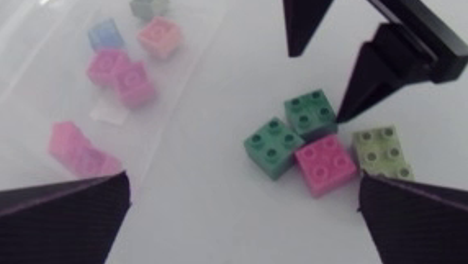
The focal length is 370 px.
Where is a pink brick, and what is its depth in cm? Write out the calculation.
Location: (326, 163)
Edges: (305, 175), (347, 154)
Span in pixels = sqrt((347 - 305)^2 + (175 - 154)^2) = 47 px
Actual span ≈ 3.1 cm
Depth = focal length * actual span / span in pixels = 370 * 3.1 / 47 = 24.4 cm
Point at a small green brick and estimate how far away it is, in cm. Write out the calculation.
Location: (270, 146)
Edges: (256, 129), (292, 165)
Span in pixels = sqrt((292 - 256)^2 + (165 - 129)^2) = 51 px
Actual span ≈ 3.5 cm
Depth = focal length * actual span / span in pixels = 370 * 3.5 / 51 = 25.4 cm
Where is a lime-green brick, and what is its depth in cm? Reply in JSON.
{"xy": [377, 141], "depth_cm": 24.0}
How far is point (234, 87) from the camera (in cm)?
31.7
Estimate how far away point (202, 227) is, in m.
0.24
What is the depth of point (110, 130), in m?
0.23
